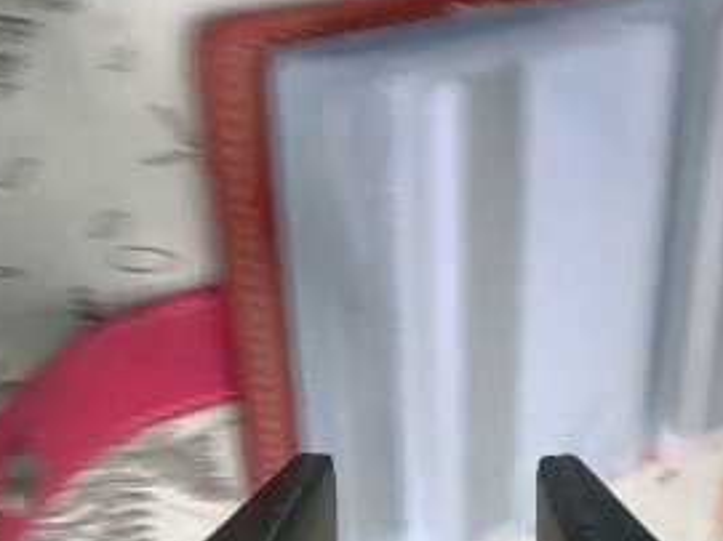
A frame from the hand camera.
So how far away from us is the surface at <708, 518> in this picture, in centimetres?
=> 26.0 centimetres from the camera.
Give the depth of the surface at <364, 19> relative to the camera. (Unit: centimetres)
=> Approximately 17.5 centimetres.
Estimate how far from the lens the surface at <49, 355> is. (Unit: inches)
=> It's 6.9 inches away.
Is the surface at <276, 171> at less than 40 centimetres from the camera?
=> yes
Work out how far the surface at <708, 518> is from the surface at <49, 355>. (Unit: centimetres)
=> They're about 15.9 centimetres apart.
